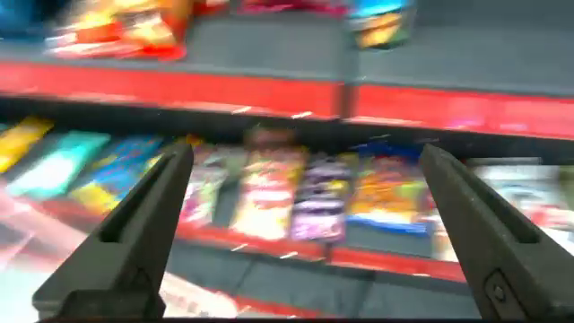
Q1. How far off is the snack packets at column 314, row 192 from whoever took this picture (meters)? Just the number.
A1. 0.701

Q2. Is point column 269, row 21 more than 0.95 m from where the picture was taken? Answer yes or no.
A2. No.

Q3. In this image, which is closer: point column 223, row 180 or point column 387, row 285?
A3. point column 223, row 180

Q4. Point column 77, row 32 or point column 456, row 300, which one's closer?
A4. point column 77, row 32

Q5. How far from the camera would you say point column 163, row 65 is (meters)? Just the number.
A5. 0.374

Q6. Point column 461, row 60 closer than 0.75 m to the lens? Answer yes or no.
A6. Yes.

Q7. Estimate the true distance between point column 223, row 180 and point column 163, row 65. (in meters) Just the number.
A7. 0.375

